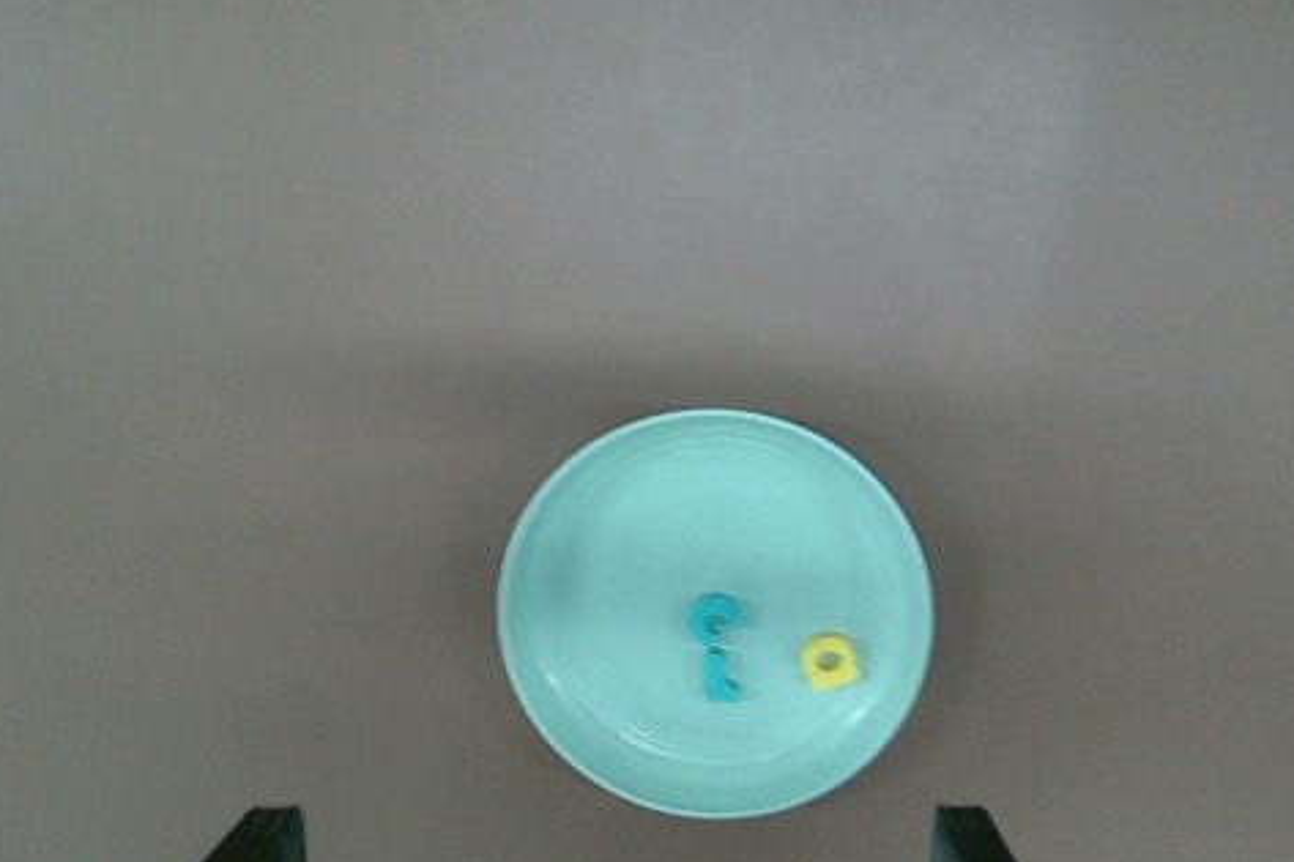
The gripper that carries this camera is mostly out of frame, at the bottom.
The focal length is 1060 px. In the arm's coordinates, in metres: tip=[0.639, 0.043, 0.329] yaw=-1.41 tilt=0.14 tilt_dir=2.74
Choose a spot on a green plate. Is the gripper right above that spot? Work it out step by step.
Green plate: at (630, 540)
Spot straight below the gripper: (720, 419)
Offset right in the picture ≈ -0.044 m
Offset up in the picture ≈ -0.062 m
Picture right, in the arm's axes = (cos(yaw), sin(yaw)) = (cos(-1.41), sin(-1.41)) = (0.160, -0.987)
Picture up, in the arm's axes = (-sin(yaw), cos(yaw)) = (0.987, 0.160)
Move = offset right × picture right + offset up × picture up = -0.044 × (0.160, -0.987) + (-0.062) × (0.987, 0.160) = (-0.068, 0.034) m
New position = tip + move = (0.639, 0.043) + (-0.068, 0.034) = (0.571, 0.077) m
Length of the move = √((-0.068)² + 0.034²) = 0.076 m
Lined up (within 0.02 m)? 0.076 ≥ 0.02, so no
